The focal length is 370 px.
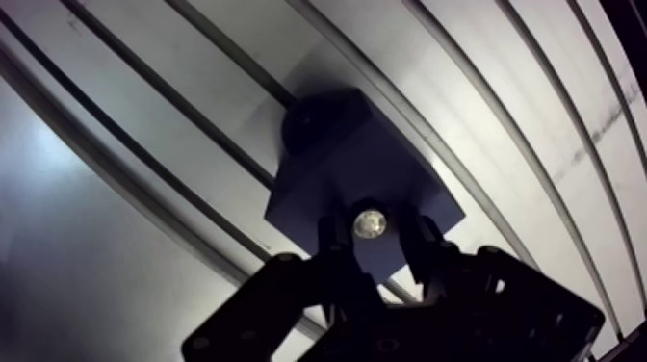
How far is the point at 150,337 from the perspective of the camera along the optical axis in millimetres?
314

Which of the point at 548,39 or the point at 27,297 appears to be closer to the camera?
the point at 548,39

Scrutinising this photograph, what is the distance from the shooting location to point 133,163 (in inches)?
9.88

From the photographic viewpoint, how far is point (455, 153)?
0.785 ft

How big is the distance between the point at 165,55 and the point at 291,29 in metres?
0.084

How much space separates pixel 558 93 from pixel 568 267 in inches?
6.52

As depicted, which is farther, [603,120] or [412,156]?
[603,120]

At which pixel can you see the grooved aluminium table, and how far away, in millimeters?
[500, 125], 229 millimeters

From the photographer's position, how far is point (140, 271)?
27.9 cm

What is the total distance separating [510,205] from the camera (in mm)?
254

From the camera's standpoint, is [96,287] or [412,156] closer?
[412,156]

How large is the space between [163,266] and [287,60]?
18.5cm

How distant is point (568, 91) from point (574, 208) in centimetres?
10.2

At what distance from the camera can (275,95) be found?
0.763 ft

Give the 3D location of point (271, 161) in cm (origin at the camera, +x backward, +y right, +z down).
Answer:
(-24.6, -2.5, -1.6)

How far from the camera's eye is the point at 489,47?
20.8 cm

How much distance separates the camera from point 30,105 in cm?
21.9

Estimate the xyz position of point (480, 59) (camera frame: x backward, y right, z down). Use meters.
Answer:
(-0.211, 0.111, -0.081)

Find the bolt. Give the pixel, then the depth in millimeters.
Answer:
(369, 221), 183 millimeters
